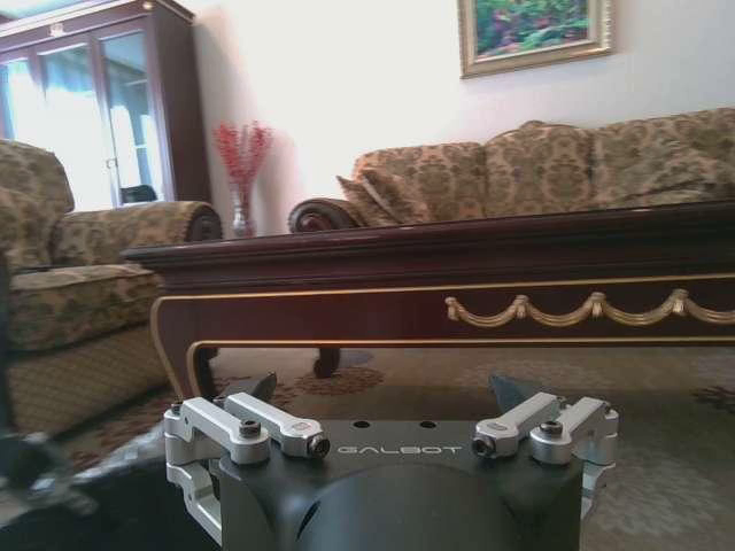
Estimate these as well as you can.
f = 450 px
The point at <195, 45> nearer to the lens than the spot @ <459, 277>? No
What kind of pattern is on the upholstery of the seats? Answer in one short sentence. The upholstery has an ornate floral, damask-like pattern.
what is distance of the point at <587, 76> to the camera
Round it. 8 feet
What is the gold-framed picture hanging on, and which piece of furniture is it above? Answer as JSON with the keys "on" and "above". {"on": "wall", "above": "sofa"}
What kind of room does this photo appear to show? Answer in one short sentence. It appears to be a living room.
Of the point at <369, 371> and the point at <418, 53>, is the latter farther from the camera? Yes
Depth estimate for the point at <28, 92>, please. Round it. 10 feet
